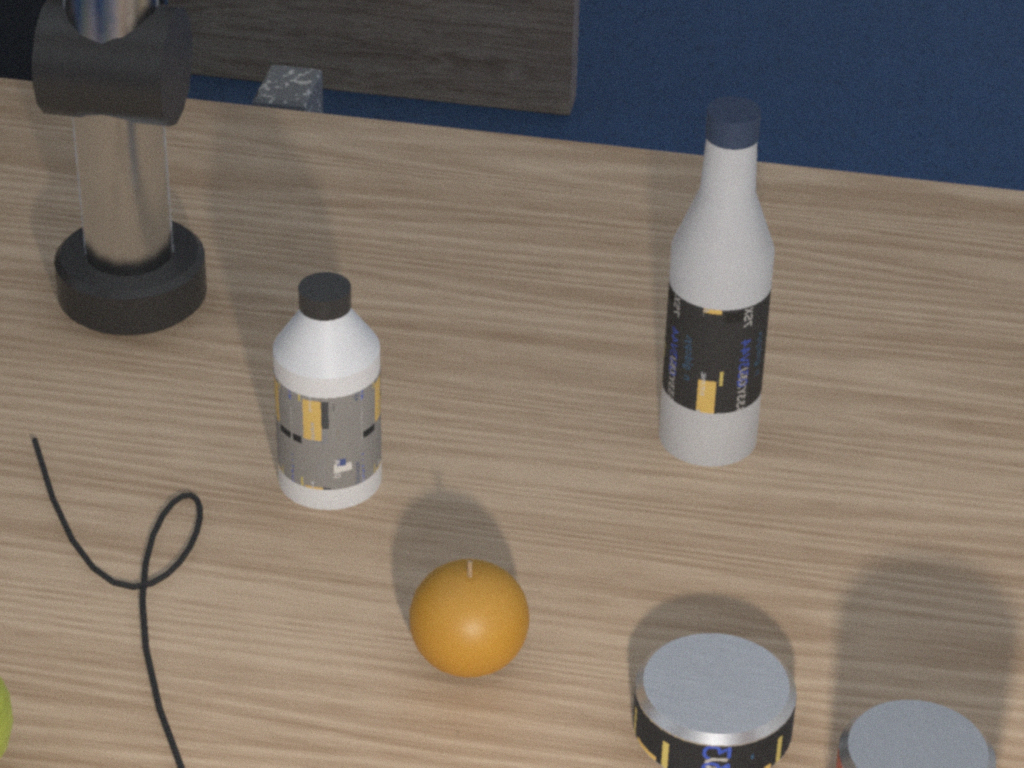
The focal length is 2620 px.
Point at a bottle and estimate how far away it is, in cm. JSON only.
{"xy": [718, 300], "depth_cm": 150.5}
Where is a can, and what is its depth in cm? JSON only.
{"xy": [714, 704], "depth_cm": 136.2}
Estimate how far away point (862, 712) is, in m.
1.254
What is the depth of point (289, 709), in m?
1.403
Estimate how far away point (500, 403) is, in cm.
162.4
